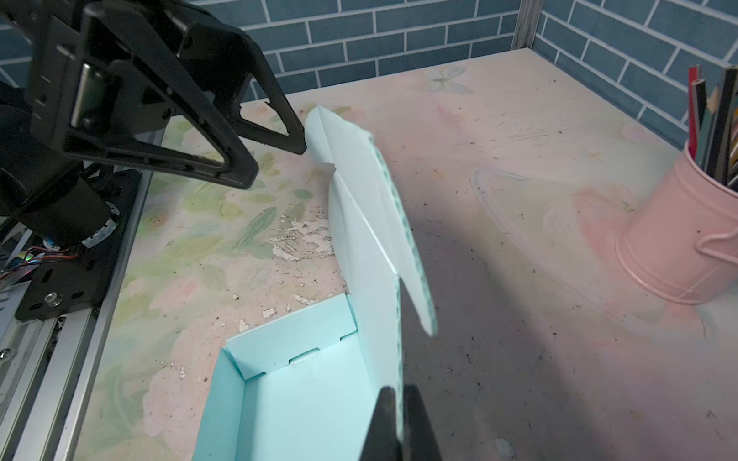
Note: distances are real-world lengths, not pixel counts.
Can you estimate how far the point at <318, 438> is from the point at <165, 80>? 22.8 centimetres or so.
Estimate the distance from the camera to the point at <448, 455>. That's 22.2 centimetres.
Please estimate how far the point at <111, 129> lies from the point at <456, 82>. Around 54.0 centimetres, point to point.
Distance of the point at <448, 455> relative to the point at <326, 75>? Roughly 63.1 centimetres.
